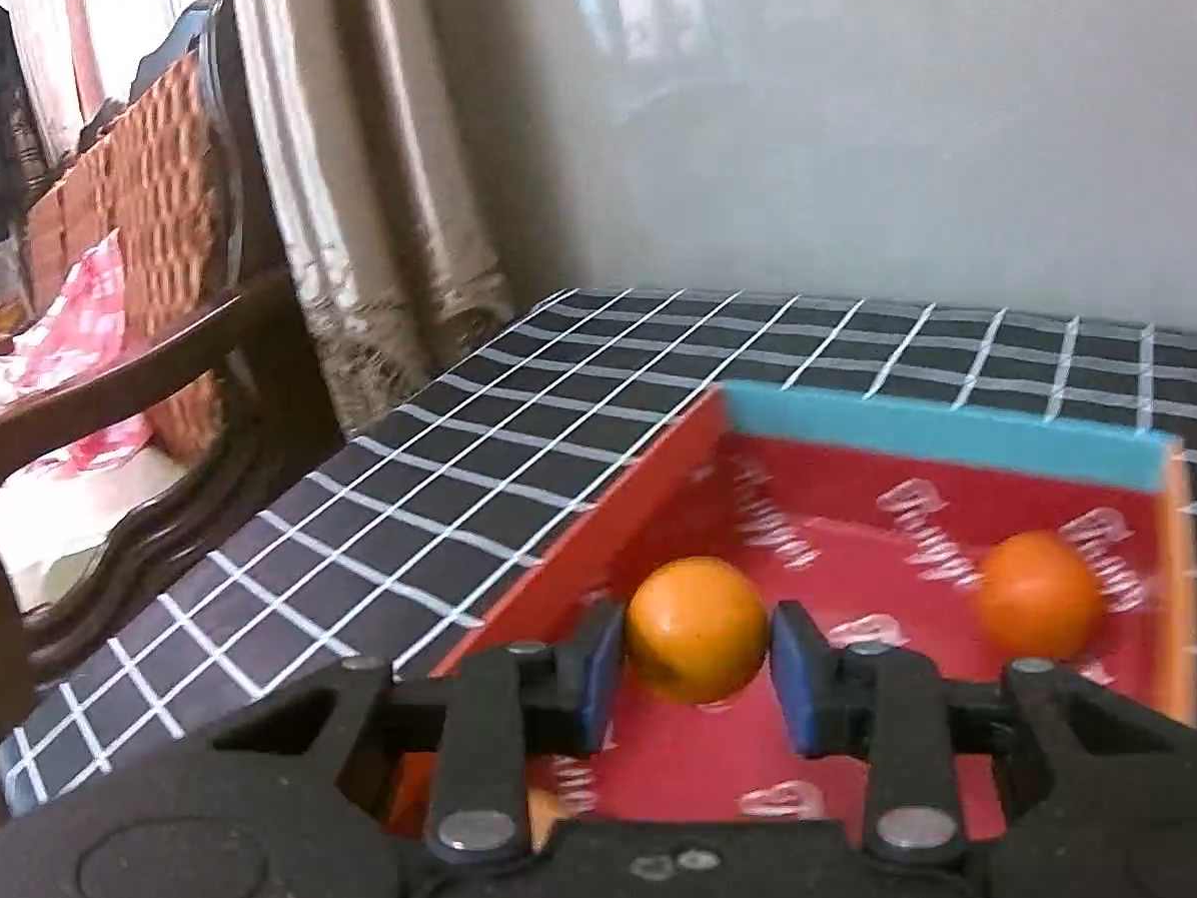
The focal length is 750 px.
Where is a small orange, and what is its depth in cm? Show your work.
Location: (698, 630)
Opposite edges: (697, 557), (697, 705)
Size in pixels = 705 - 557 = 148 px
Actual size: about 2.9 cm
Depth = focal length * actual size / size in pixels = 750 * 2.9 / 148 = 14.7 cm
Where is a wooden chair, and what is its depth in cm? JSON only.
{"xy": [167, 177], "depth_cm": 63.9}
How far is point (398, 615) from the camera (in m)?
0.276
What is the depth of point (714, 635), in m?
0.135
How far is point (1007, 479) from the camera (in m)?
0.234
